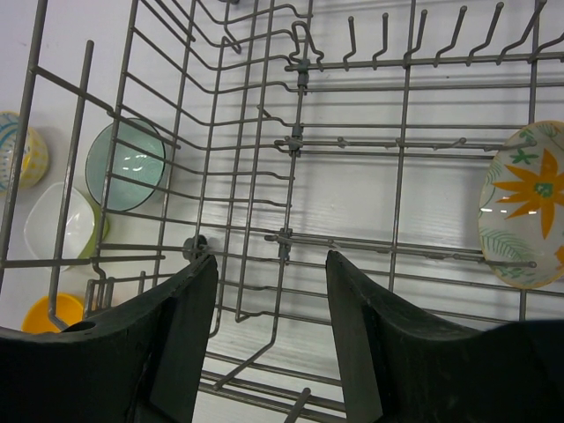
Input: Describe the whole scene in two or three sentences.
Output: A grey wire dish rack fills most of the view, seen from above with two dark gripper fingers at the bottom. Several colourful bowls are visible on the left, including teal and orange ones. On the right is a pale bowl decorated with an orange flower.
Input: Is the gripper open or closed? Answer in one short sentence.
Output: The gripper is open.
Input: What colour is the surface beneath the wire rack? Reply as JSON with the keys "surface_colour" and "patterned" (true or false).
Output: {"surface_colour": "white", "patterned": false}
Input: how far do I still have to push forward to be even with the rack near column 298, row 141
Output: 20.8 cm.
